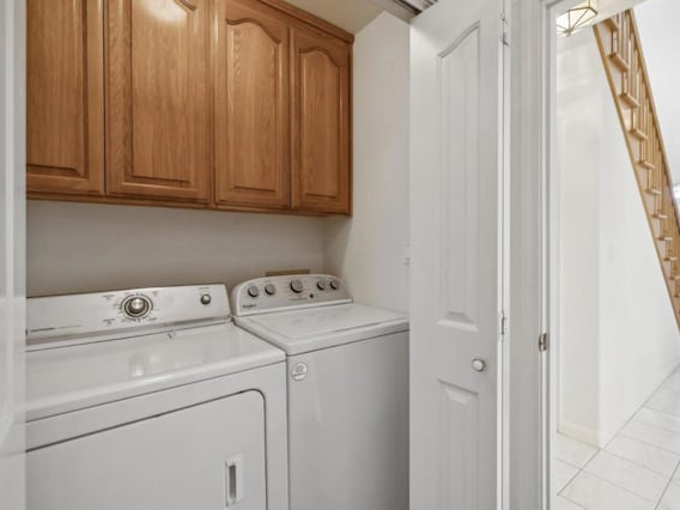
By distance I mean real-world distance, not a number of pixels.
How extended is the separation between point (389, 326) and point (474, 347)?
455mm

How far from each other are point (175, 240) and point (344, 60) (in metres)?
1.35

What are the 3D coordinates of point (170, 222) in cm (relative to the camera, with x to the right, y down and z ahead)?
(-85, -17, 168)

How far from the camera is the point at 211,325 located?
1488 mm

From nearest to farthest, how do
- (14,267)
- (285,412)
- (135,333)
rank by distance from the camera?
(14,267) → (285,412) → (135,333)

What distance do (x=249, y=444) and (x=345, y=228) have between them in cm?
129

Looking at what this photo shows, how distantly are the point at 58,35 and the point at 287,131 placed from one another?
90 centimetres

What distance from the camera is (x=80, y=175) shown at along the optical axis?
119cm

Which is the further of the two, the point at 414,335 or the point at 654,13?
the point at 654,13

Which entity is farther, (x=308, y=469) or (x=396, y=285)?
(x=396, y=285)

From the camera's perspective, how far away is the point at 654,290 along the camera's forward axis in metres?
2.81

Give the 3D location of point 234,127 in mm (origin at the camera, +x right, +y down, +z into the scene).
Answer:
(-482, -578, 1522)

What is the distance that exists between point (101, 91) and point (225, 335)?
100cm

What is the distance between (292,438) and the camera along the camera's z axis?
1119 mm

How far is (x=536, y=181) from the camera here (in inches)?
43.1

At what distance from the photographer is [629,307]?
7.81 feet

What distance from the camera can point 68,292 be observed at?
1.42 meters

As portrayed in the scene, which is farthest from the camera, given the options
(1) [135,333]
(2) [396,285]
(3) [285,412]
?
(2) [396,285]

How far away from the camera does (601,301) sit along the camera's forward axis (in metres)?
2.02

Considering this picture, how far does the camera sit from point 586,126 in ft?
6.71

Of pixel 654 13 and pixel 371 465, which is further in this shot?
pixel 654 13

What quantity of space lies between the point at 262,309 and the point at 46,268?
901 millimetres

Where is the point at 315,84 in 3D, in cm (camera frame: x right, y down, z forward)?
(-13, -90, 178)
